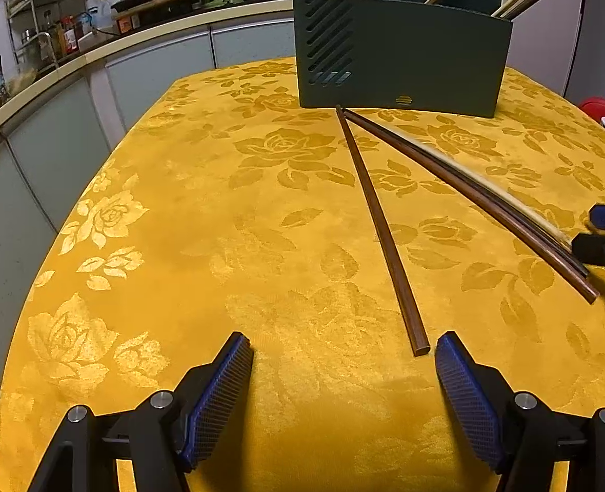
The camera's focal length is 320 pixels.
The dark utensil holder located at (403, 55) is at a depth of 24.4cm.
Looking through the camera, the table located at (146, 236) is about 18.4cm away.
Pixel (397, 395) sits 10.5cm from the camera.
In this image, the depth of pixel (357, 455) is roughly 9.1cm.
